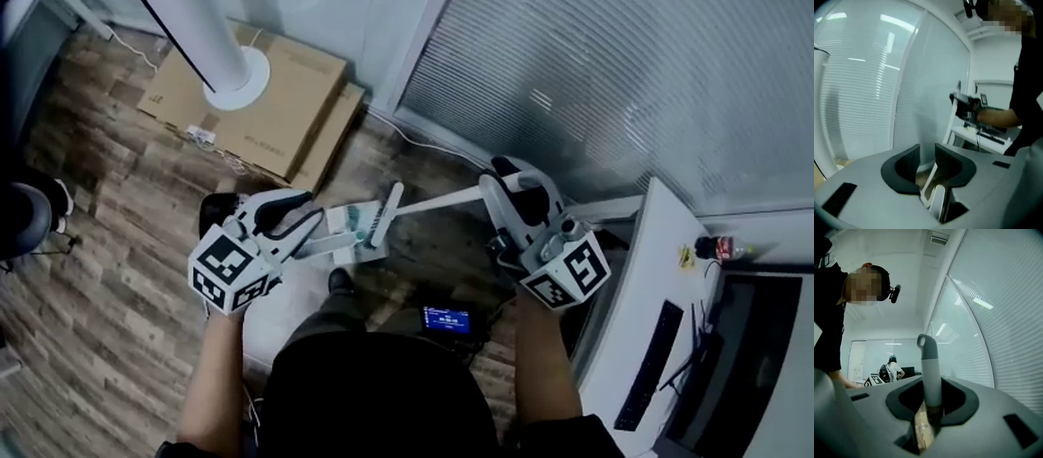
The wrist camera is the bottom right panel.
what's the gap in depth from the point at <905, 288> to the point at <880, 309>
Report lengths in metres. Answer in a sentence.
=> The depth gap between the point at <905, 288> and the farther point at <880, 309> is 0.59 meters.
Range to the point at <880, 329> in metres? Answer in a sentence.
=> In camera coordinates, the point at <880, 329> has a depth of 2.64 meters.
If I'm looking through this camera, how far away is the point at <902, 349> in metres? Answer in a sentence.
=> From the lens, the point at <902, 349> is about 2.50 meters away.
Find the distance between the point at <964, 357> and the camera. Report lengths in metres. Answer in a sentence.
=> The distance from the camera to the point at <964, 357> comes out to 0.58 meters.
